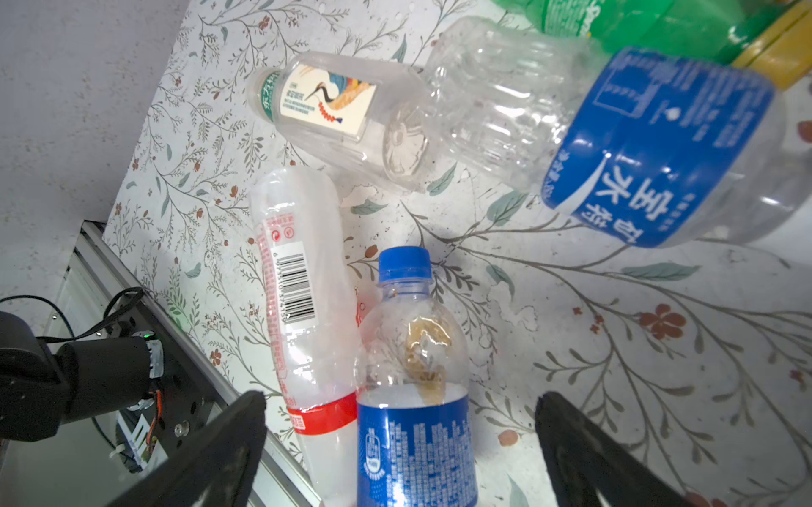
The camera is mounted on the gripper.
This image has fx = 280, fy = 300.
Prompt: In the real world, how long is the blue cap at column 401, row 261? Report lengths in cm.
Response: Approx. 2.8 cm

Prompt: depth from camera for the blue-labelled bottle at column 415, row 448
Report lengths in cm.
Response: Approx. 11.6 cm

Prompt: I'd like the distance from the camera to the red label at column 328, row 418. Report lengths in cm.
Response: Approx. 15.3 cm

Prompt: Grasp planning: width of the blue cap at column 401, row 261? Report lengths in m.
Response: Approx. 0.016 m

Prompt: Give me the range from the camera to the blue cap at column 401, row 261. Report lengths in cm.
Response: Approx. 15.2 cm

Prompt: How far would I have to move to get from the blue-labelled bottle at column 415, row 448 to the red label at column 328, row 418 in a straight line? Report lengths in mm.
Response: Approx. 59 mm

